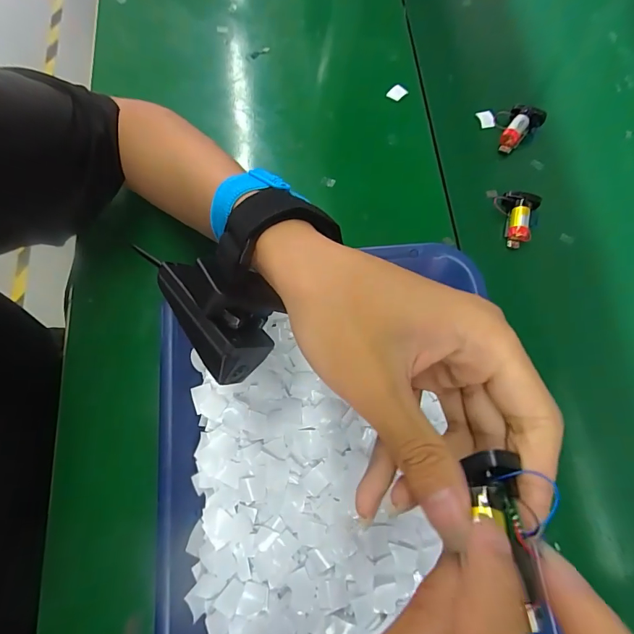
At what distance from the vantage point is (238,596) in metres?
0.264

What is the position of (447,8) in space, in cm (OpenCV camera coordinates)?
(16.4, -38.7, 50.3)

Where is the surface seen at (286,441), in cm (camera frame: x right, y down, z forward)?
(-2.3, 9.2, 29.7)

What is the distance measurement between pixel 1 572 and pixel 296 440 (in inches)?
11.00

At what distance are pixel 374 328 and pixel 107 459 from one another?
0.288 meters

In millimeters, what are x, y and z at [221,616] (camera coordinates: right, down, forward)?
(-62, 195, 262)

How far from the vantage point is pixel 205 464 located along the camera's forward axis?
0.285m

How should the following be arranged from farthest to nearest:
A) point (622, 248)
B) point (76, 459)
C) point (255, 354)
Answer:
point (622, 248) → point (76, 459) → point (255, 354)

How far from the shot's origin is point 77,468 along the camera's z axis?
323 millimetres

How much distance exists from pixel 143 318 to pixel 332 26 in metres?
0.380

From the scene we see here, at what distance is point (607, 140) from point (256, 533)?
0.491 metres

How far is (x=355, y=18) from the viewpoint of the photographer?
456 millimetres

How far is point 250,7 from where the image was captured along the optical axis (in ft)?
1.509

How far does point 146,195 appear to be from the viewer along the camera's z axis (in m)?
0.306

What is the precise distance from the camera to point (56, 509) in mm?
311

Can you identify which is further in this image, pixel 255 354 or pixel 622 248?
pixel 622 248

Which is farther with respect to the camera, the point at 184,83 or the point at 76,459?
the point at 184,83

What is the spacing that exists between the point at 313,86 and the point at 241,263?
0.326m

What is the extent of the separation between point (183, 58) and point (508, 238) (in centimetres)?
38.2

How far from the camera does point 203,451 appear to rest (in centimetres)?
28.8

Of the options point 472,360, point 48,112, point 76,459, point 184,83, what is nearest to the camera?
point 472,360

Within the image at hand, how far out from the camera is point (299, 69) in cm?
43.0

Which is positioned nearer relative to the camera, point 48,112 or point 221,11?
point 48,112
